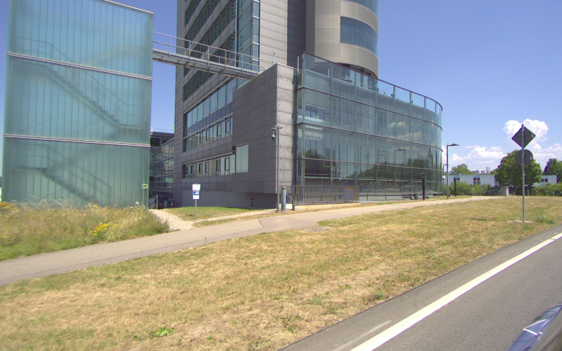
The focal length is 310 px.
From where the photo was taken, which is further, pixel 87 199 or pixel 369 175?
pixel 369 175

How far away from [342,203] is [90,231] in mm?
13269

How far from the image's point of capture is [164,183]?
56.9 meters

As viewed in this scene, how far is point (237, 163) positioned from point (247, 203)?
3190 millimetres

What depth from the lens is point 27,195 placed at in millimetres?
13812

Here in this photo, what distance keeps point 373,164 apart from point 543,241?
17.0 m

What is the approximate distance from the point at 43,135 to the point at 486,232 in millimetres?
17575

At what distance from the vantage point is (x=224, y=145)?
2993cm

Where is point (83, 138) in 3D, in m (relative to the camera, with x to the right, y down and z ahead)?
(-9.39, -1.70, 14.93)

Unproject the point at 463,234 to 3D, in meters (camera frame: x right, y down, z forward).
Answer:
(4.95, 1.53, 8.53)

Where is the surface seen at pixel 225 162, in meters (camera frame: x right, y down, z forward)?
(-5.39, -1.28, 30.80)

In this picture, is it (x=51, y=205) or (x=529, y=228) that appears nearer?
(x=529, y=228)

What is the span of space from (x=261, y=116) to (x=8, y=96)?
12.8 metres

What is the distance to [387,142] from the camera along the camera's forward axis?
86.2ft

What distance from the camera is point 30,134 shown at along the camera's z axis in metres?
13.9

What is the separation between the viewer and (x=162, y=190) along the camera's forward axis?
5658cm

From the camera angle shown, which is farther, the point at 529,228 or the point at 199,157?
the point at 199,157

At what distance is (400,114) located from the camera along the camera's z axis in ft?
87.3

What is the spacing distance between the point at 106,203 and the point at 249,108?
37.1 ft

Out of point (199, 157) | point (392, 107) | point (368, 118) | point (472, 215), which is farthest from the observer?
point (199, 157)

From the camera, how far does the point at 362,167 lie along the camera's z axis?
24.0 metres

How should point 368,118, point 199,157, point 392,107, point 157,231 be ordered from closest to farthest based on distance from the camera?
point 157,231 → point 368,118 → point 392,107 → point 199,157

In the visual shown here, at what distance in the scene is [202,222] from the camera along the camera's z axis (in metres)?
13.5
